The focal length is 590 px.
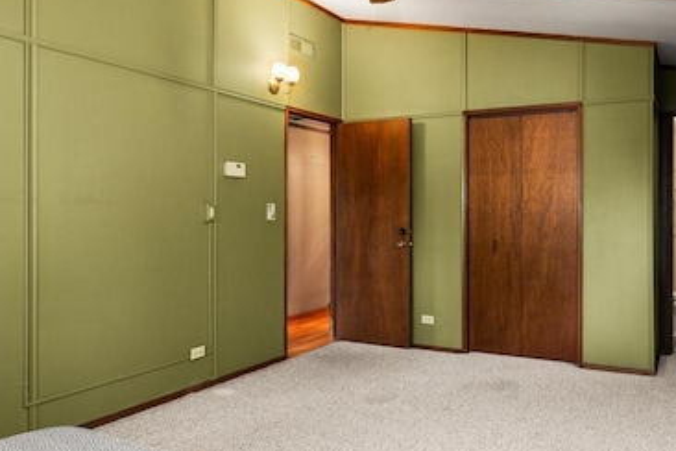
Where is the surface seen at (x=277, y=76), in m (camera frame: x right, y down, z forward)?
(-0.44, -1.14, 4.67)

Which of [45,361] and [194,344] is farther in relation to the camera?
[194,344]

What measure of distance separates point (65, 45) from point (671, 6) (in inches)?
136

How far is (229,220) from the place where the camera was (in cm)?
442

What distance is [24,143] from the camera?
10.6 feet

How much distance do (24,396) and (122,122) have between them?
158 centimetres

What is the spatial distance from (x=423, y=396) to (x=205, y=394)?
146 cm

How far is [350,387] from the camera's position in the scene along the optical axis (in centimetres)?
414

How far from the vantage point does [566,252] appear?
4550mm

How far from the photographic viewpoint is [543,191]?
4.65 m

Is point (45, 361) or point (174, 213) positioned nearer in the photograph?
point (45, 361)

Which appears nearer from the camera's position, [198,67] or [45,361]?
[45,361]

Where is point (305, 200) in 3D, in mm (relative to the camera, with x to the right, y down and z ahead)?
(-360, -295, 7258)

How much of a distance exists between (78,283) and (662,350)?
4492 millimetres

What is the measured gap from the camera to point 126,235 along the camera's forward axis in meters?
3.72

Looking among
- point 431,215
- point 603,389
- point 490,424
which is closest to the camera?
point 490,424

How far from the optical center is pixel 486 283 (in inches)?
194

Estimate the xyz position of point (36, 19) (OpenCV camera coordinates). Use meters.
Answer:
(-1.51, -1.04, 3.26)

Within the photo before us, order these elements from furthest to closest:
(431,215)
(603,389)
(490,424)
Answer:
(431,215) > (603,389) > (490,424)

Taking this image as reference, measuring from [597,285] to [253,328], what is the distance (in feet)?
8.83

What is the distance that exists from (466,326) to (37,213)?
129 inches

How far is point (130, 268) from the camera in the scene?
3.74 meters

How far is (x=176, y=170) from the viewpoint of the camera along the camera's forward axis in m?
4.01
